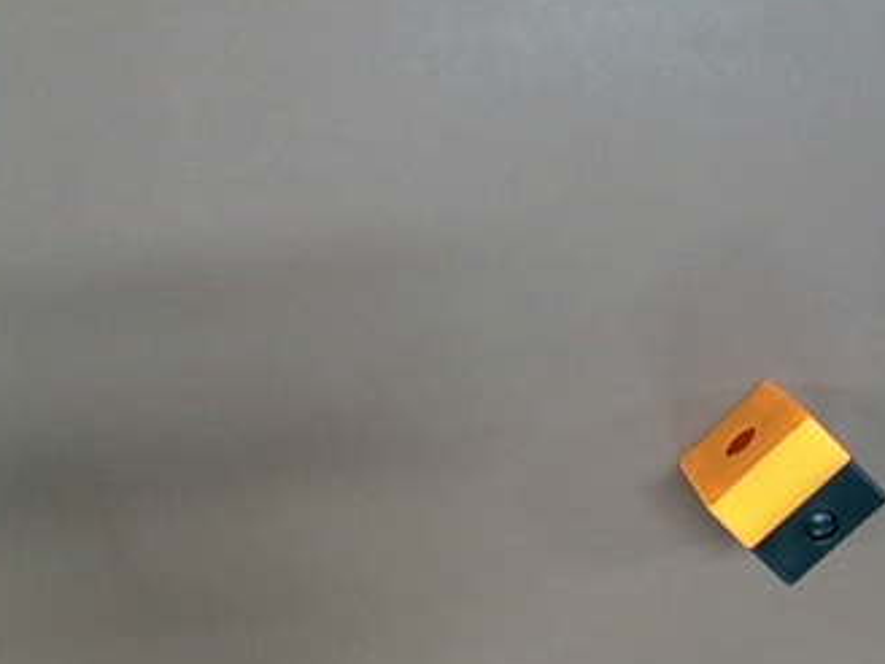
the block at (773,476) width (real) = 9.0 cm
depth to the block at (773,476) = 53.7 cm
